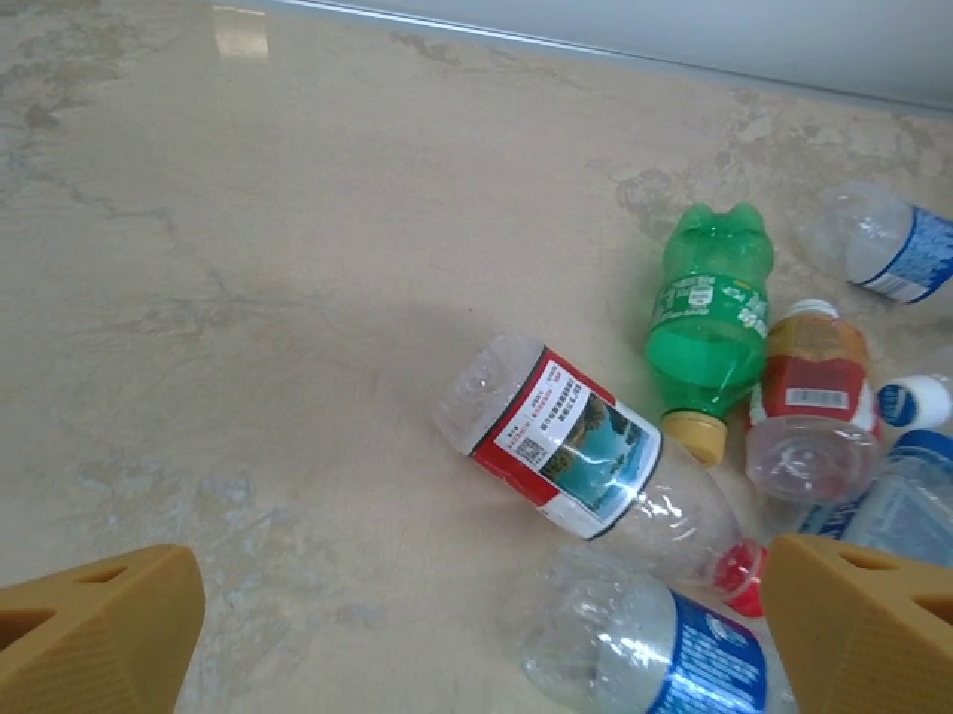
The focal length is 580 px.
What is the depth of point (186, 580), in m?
0.091
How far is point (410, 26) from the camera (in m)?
0.442
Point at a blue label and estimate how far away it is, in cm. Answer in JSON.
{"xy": [715, 662], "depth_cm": 21.5}
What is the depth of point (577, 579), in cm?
22.8
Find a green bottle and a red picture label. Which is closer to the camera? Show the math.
Green bottle: pixel (708, 320), depth ≈ 29.4 cm
Red picture label: pixel (574, 446), depth ≈ 23.6 cm
Comparison: 23.6 < 29.4
Closer: red picture label
